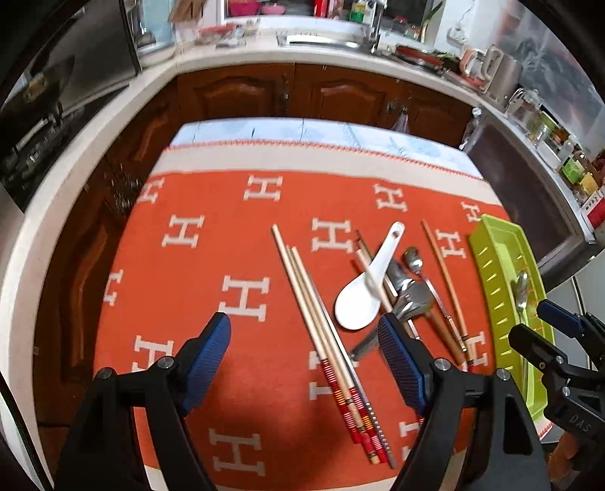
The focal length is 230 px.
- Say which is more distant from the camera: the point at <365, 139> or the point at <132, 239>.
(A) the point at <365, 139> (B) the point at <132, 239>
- (A) the point at <365, 139>
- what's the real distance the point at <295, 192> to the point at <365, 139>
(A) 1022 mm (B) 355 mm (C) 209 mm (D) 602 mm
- (C) 209 mm
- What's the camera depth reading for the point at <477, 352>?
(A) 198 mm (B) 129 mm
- (A) 198 mm
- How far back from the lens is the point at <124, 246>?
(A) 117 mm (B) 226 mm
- (B) 226 mm
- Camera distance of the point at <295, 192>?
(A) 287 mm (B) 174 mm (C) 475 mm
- (A) 287 mm
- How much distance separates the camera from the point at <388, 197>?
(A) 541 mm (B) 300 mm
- (B) 300 mm
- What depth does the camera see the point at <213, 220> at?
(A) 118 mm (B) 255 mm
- (B) 255 mm
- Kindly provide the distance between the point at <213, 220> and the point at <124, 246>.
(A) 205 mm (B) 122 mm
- (B) 122 mm
